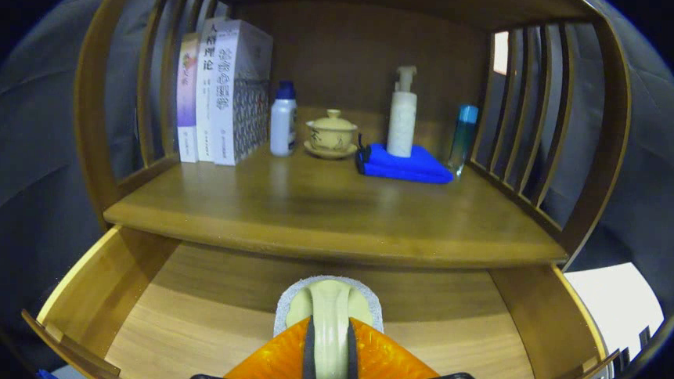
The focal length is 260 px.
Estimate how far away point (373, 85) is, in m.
0.429
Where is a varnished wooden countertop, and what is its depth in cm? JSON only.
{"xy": [323, 210], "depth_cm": 25.8}
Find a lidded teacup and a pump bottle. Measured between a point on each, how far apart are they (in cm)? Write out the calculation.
Lidded teacup: pixel (332, 131), depth: about 36.3 cm
Pump bottle: pixel (402, 116), depth: about 38.2 cm
Difference in the image plane: about 12.4 cm
Depth difference = 38.2 - 36.3 = 1.9 cm
Distance = sqrt(difference in the image plane^2 + depth difference^2) = sqrt(12.4^2 + 1.9^2) = 12.5 cm
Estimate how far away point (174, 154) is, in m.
0.331
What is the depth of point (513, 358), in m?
0.198
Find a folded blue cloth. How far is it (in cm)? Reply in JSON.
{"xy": [405, 164], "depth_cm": 35.9}
